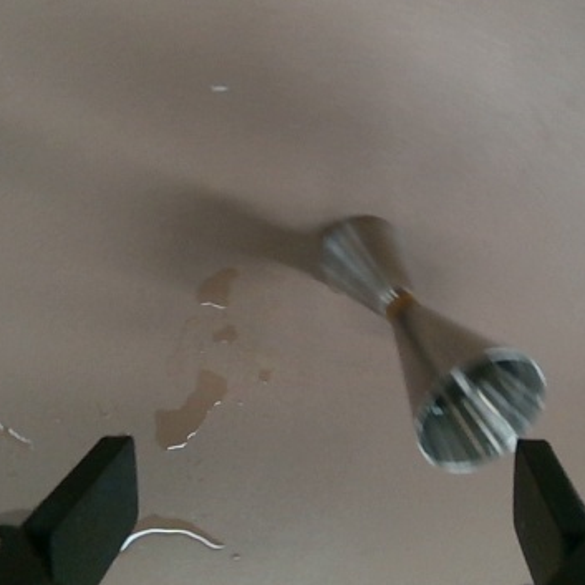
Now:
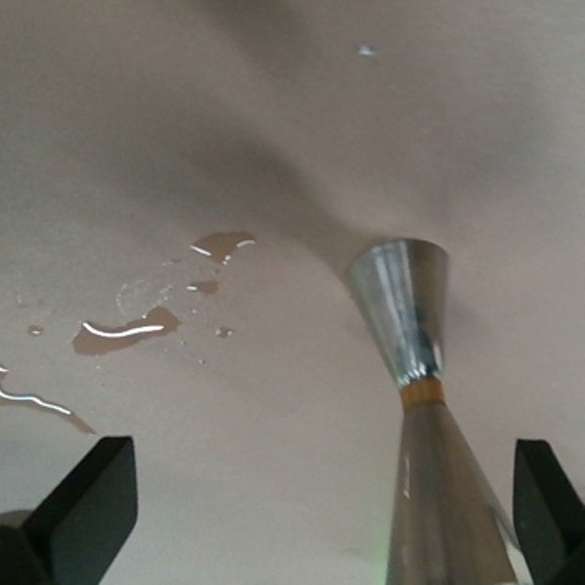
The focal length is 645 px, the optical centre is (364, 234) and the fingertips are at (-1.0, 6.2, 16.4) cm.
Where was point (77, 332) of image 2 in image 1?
[154, 426]
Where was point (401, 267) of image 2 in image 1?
[349, 237]
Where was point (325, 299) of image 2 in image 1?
[319, 303]
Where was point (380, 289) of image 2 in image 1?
[340, 261]
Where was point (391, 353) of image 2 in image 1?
[369, 299]
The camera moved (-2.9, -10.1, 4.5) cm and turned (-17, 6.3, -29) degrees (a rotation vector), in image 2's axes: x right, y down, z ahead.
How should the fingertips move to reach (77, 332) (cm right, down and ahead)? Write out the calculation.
In image 1: (154, 426)
Lens distortion: small
With the camera's turn undone = (154, 426) rotated by (17, -6.3, 29) degrees = (58, 95)
Parallax in y = 95 − 332 = -237 px
Pixels from centre = 95 − 234 = -139 px
Depth = (focal length × move down − pixels from centre × move ahead) ÷ parallax = (645 × (-10.1) − (-139) × 4.5) ÷ (-237) = (-6514.5 − (-625.5)) ÷ (-237) = -5889 ÷ (-237) = 24.8 cm
Right of the camera ≈ -11.2 cm
Down from the camera ≈ 3.8 cm
Offset = (right, down, depth) − fingertips = (-11.2, 3.8, 24.8) − (-1.0, 6.2, 16.4) = (-10.2, -2.4, 8.4) cm
Is that point where the fingertips would close? no
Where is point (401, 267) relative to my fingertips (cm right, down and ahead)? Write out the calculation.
In image 1: (349, 237)
Lens distortion: small
With the camera's turn undone = (349, 237) rotated by (17, -6.3, 29) degrees = (328, 21)
Parallax in y = 21 − 267 = -246 px
Pixels from centre = 21 − 234 = -213 px
Depth = (focal length × move down − pixels from centre × move ahead) ÷ parallax = (645 × (-10.1) − (-213) × 4.5) ÷ (-246) = (-6514.5 − (-958.5)) ÷ (-246) = -5556 ÷ (-246) = 22.6 cm
Right of the camera = (x − centre x) × depth ÷ focal length = (401 − 364) × 22.6 ÷ 645 = 1.3 cm
Down from the camera = (y − centre y) × depth ÷ focal length = (267 − 234) × 22.6 ÷ 645 = 1.2 cm
Offset = (right, down, depth) − fingertips = (1.3, 1.2, 22.6) − (-1.0, 6.2, 16.4) = (2.3, -5.0, 6.2) cm
Is that point where the fingertips would close? no
